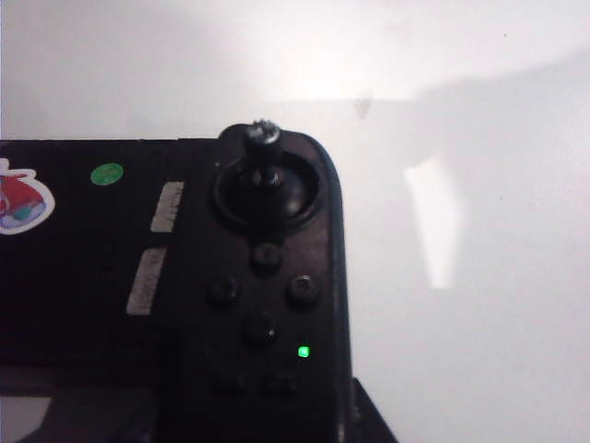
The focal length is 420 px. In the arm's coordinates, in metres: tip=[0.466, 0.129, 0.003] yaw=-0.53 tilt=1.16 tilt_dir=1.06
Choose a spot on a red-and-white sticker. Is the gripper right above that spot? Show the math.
Red-and-white sticker: at (28, 202)
Spot straight below the gripper: (261, 383)
Error right in the image ≈ -0.073 m
Error up in the image ≈ 0.049 m
Image right, in the arm's axes = (cos(yaw), sin(yaw)) = (cos(-0.53), sin(-0.53)) = (0.863, -0.506)
Image up, in the arm's axes = (-sin(yaw), cos(yaw)) = (0.506, 0.863)
Move = error right · image right + error up · image up = -0.073 · (0.863, -0.506) + 0.049 · (0.506, 0.863) = (-0.038, 0.079) m
Goal = tip + move = (0.466, 0.129) + (-0.038, 0.079) = (0.428, 0.208) m
Distance to move = √((-0.038)² + 0.079²) = 0.088 m
Lined up (within 0.02 m)? 0.088 ≥ 0.02, so no
